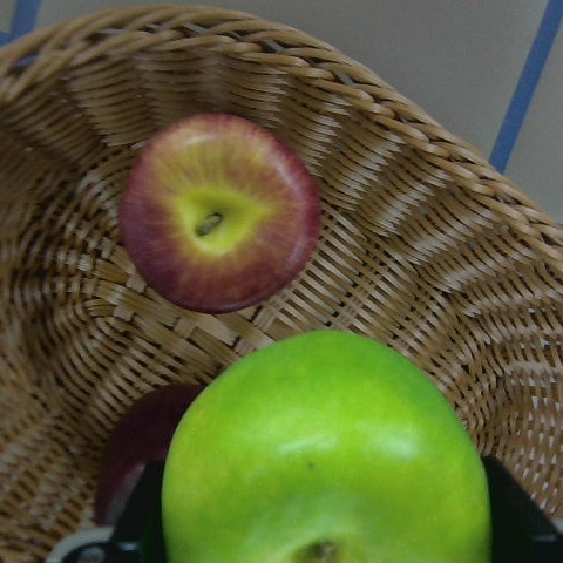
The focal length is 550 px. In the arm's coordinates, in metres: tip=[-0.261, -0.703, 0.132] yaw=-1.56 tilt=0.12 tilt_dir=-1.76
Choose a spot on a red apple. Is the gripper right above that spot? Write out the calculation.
Red apple: pixel (221, 217)
Going straight down, the gripper lands at: (278, 369)
Error right in the picture ≈ -0.025 m
Error up in the picture ≈ 0.076 m
Picture right, in the arm's axes = (cos(yaw), sin(yaw)) = (cos(-1.56), sin(-1.56)) = (0.011, -1.000)
Picture up, in the arm's axes = (-sin(yaw), cos(yaw)) = (1.000, 0.011)
Move = error right × picture right + error up × picture up = -0.025 × (0.011, -1.000) + 0.076 × (1.000, 0.011) = (0.076, 0.026) m
Goal = tip + move = (-0.261, -0.703) + (0.076, 0.026) = (-0.185, -0.677) m
Length of the move = √(0.076² + 0.026²) = 0.080 m
Lined up (within 0.02 m)? 0.080 ≥ 0.02, so no
